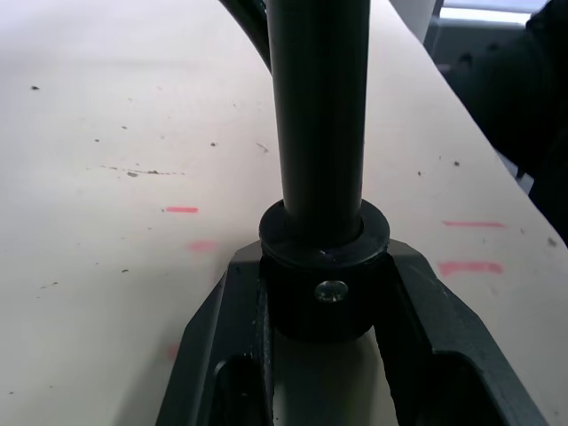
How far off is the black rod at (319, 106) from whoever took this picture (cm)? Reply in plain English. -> I'd say 5.9 cm.
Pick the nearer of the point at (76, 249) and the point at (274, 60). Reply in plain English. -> The point at (274, 60) is in front.
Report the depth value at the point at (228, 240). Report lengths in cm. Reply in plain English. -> Depth: 11.1 cm.
